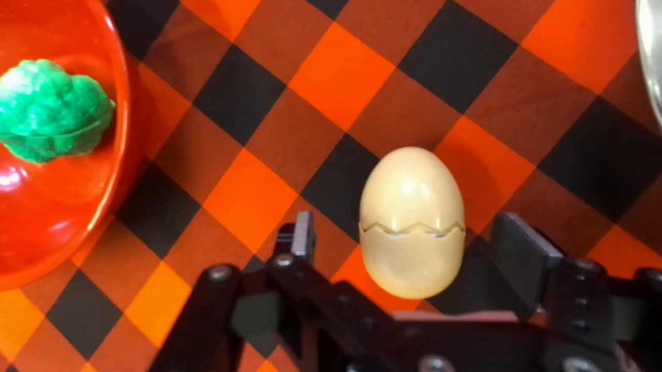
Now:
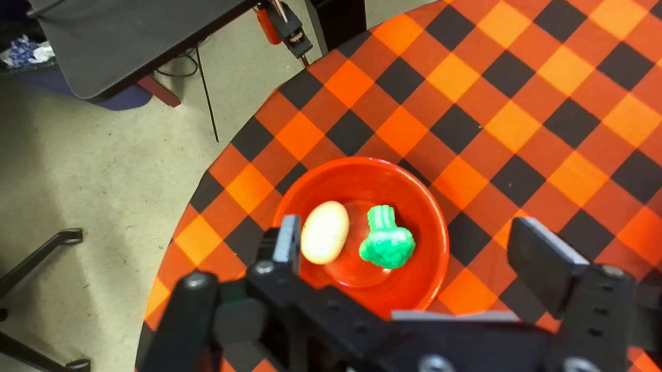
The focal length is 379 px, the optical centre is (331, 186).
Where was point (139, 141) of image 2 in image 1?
hidden
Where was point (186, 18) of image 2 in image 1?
out of view
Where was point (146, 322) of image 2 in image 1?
out of view
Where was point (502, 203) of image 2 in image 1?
[299, 20]
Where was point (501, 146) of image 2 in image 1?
out of view
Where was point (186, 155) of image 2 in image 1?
hidden
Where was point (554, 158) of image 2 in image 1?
out of view
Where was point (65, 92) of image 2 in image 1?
out of view
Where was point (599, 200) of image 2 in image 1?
out of view
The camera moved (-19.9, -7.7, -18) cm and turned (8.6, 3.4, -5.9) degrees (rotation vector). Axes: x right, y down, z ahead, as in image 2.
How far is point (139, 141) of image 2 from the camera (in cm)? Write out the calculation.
In image 1: hidden, so can't triangulate
Estimated depth ~ 133.9 cm
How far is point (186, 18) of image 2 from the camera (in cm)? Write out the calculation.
In image 1: out of view, so can't triangulate
Estimated depth ~ 36.0 cm
